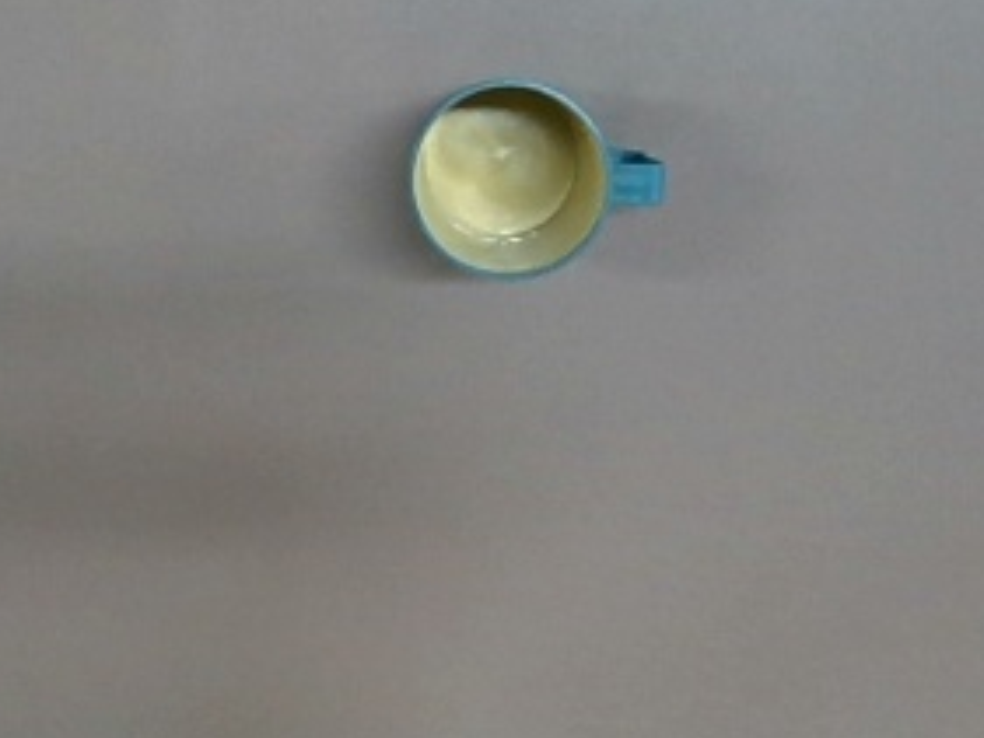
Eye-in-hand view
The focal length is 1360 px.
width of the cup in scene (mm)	92
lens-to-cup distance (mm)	637
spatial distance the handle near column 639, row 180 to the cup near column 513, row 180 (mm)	60
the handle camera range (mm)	613
